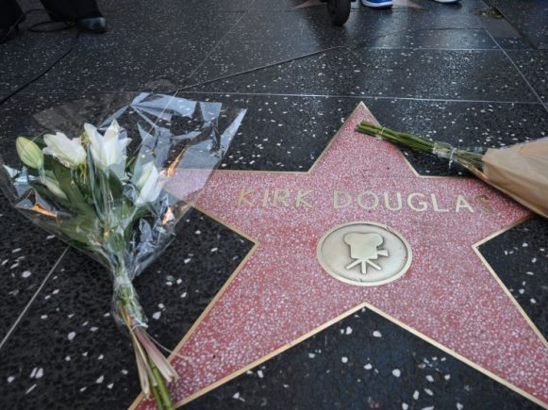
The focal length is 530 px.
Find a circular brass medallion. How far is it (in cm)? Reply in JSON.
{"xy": [364, 254], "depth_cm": 104.3}
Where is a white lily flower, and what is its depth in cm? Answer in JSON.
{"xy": [107, 148], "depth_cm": 99.1}
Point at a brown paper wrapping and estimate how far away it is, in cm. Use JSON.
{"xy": [539, 173], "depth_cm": 109.8}
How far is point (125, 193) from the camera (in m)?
0.987
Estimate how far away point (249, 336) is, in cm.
90.2
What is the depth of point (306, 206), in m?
1.169
